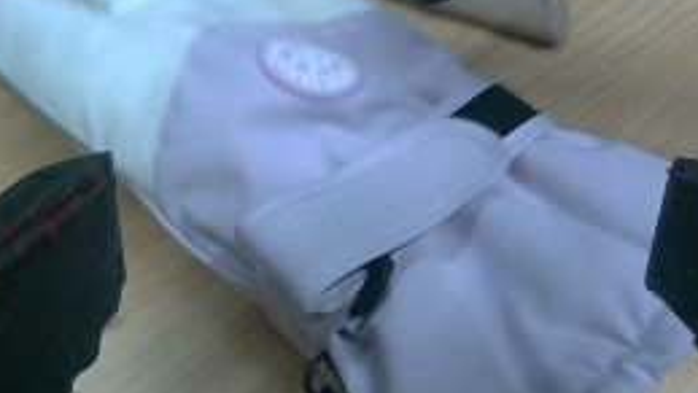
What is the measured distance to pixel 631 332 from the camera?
0.127 metres

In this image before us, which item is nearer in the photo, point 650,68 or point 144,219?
point 144,219

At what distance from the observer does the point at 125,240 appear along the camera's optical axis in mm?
208

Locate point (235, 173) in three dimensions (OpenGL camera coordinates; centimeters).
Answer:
(-2.9, 0.6, -14.6)

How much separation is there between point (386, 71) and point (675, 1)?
22.5 centimetres

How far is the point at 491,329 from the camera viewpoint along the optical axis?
0.127 metres

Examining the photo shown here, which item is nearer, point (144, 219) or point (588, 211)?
point (588, 211)

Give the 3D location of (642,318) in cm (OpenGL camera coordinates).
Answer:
(6.3, -2.6, -12.8)

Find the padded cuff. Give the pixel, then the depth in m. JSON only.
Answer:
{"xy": [489, 351], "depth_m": 0.125}

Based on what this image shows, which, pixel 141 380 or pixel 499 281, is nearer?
pixel 499 281

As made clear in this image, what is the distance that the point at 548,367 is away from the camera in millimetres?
124

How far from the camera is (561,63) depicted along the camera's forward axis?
27.6 centimetres

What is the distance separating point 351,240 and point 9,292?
7.4 cm

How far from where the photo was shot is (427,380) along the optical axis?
0.123 meters

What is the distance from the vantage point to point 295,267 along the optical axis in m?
0.123

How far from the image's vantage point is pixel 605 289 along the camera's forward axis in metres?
0.131

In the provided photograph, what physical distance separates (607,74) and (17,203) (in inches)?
10.47

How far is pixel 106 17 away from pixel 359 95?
0.082 metres
